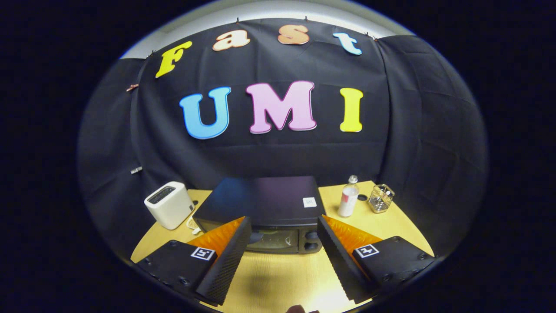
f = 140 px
- Less than 70 centimetres between the lens and the black toaster oven? (yes/no)
It may not be in the frame, in which case answer 'missing'.
- Yes
- In terms of distance to the camera, which is greater: pixel [284, 132] or the small white sticker at [309, 202]? It may not be in the frame, in which case answer 'missing'.
- Pixel [284, 132]
- what depth is the small square black-and-white marker at [203, 253] at
Round it. Say it as you would aloud. It may not be in the frame, in which case answer 'missing'.
- Six centimetres
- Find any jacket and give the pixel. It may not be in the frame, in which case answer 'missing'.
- missing
- Give the pixel coordinates of a white two-slot toaster. It may not be in the frame, in which case answer 'missing'.
- [170, 204]
